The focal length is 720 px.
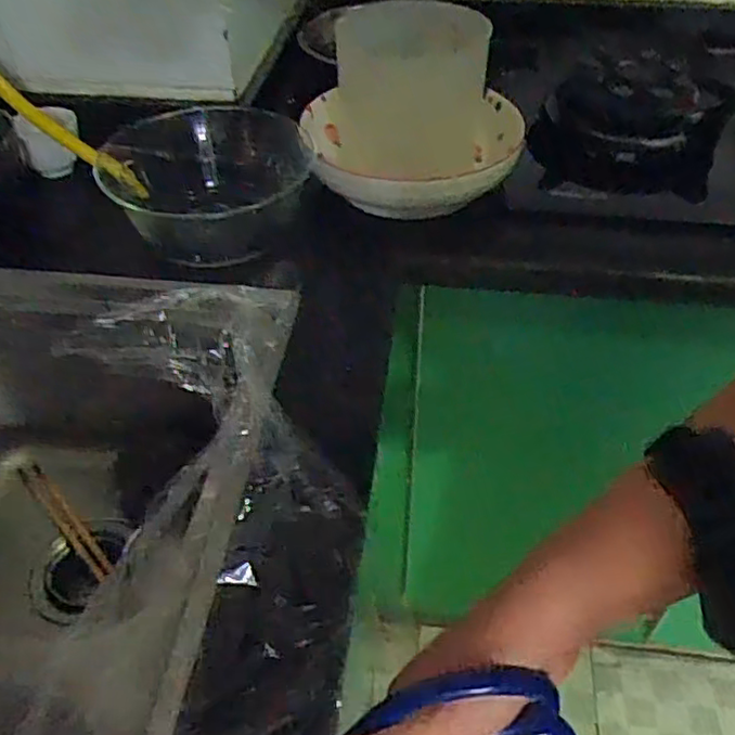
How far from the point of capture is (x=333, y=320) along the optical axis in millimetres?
724

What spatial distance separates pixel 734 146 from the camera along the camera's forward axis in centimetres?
101.9

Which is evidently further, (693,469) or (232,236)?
(232,236)

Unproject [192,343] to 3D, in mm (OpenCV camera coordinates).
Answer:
(-139, -19, 570)

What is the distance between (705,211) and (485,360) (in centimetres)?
50.9

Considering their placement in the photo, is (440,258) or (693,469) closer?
(693,469)

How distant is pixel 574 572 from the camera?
12.31 inches

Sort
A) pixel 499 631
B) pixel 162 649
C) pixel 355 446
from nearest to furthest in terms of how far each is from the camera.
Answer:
pixel 499 631
pixel 162 649
pixel 355 446

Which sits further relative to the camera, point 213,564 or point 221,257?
point 221,257

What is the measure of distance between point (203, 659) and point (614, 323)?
523 millimetres

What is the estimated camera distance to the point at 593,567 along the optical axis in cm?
31.2

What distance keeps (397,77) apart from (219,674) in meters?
0.601

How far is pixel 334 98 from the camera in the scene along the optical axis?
774 millimetres

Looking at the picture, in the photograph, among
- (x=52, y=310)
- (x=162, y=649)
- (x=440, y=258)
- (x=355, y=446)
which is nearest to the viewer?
(x=162, y=649)

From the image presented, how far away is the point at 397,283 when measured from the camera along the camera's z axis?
71.4 cm

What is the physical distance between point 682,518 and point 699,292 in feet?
1.426

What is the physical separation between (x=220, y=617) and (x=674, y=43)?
96.3 cm

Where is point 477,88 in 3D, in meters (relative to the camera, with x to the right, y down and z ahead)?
(0.119, -0.302, 0.776)

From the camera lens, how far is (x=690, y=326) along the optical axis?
719 mm

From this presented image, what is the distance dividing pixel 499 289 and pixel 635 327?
0.490 ft

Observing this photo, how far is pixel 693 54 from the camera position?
1000mm

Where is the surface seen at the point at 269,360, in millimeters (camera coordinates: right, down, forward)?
(-78, -6, 572)

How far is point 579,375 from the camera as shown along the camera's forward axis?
2.633ft
